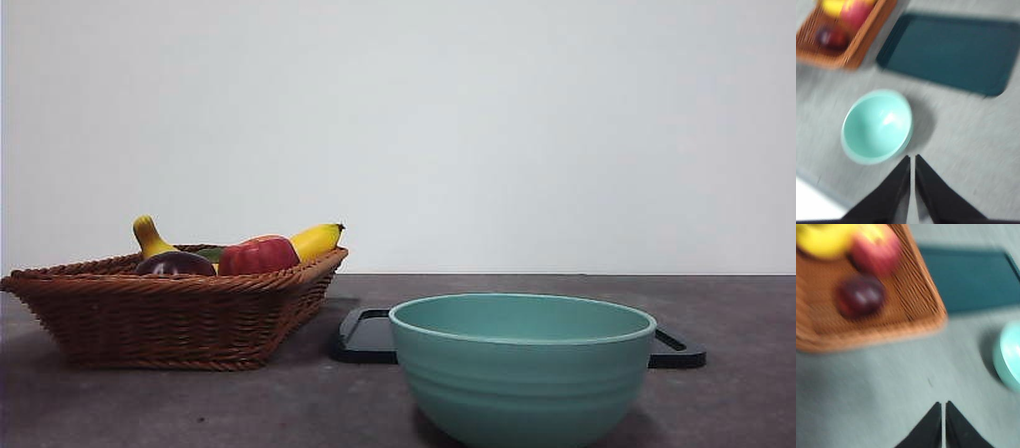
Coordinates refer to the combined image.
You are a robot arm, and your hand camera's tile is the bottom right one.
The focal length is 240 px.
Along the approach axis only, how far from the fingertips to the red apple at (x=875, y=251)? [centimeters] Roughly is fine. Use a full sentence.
Along the gripper's pointing direction, the red apple at (x=875, y=251) lies ahead of the fingertips by 25 centimeters.
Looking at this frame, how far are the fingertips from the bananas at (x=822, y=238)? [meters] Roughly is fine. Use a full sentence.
Right now, the bananas at (x=822, y=238) is 0.31 meters from the gripper tips.
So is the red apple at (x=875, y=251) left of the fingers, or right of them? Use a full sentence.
Horizontally, the red apple at (x=875, y=251) is offset from the gripper to the left.
